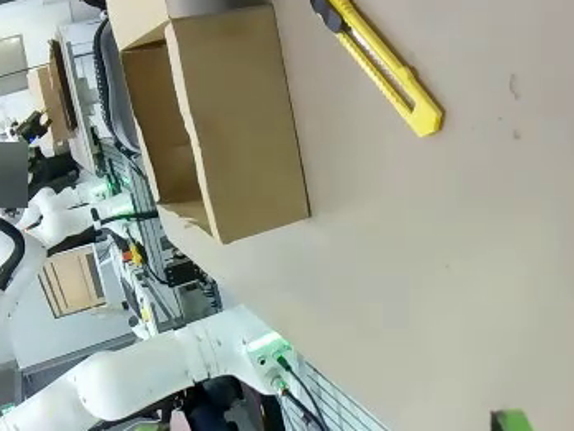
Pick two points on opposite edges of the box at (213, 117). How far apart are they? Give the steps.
True size ≈ 17.9 cm
Edge pixels: (194, 16), (236, 238)
Size in the image = √((236 − 194)² + (238 − 16)²) = 226 px
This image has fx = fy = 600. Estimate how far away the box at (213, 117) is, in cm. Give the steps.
Depth = focal length × true size / size in the image = 600 × 17.9 / 226 = 47.5 cm
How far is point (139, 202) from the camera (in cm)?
242.7
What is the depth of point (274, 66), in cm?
45.9
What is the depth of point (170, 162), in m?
0.671
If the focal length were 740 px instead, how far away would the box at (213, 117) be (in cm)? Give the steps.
Depth = focal length × true size / size in the image = 740 × 17.9 / 226 = 58.6 cm
